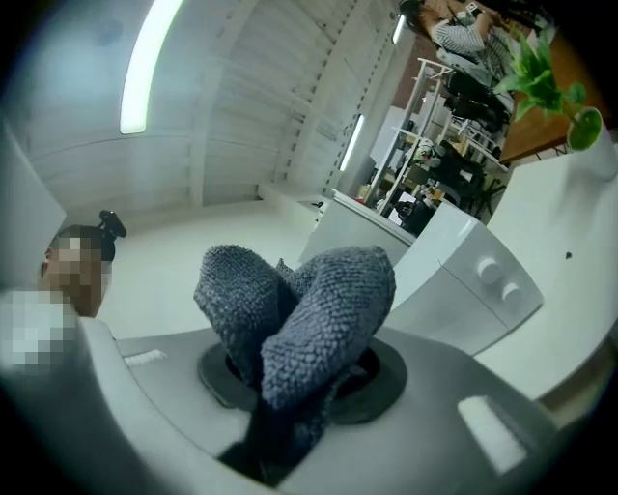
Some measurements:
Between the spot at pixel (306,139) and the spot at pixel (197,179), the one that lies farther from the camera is the spot at pixel (306,139).
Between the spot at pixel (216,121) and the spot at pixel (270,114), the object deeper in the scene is the spot at pixel (270,114).
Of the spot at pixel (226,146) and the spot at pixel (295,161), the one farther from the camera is the spot at pixel (295,161).
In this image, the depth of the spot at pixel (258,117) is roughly 4.7 feet.
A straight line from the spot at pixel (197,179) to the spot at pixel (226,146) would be 1.7 feet long.
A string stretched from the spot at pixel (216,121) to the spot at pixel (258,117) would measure 1.8 feet.
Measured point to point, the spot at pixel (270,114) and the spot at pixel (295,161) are 3.2 feet apart.
